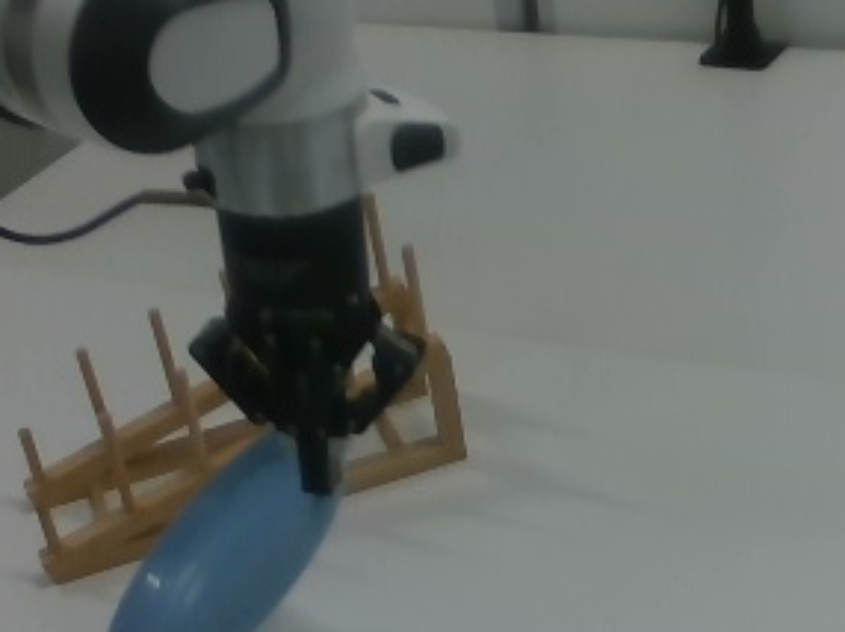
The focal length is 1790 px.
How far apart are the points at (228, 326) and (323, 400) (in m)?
0.063
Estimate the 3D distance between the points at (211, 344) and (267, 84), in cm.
19.1
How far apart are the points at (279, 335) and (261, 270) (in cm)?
5.2
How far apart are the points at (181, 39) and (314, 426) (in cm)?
26.4
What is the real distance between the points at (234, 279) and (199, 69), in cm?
15.7
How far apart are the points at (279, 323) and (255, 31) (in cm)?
19.2
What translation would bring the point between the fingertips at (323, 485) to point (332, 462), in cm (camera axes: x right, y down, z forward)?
0.6, -1.4, -1.9
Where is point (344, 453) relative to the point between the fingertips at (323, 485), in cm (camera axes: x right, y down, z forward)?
1.3, -1.8, -1.4
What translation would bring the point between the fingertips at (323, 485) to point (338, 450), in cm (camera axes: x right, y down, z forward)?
1.0, -2.0, -2.4
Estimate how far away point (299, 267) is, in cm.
88.7
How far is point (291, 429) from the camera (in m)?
0.964
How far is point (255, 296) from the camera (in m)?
0.899
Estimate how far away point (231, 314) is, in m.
0.939
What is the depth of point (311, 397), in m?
0.945
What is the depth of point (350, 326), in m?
0.923
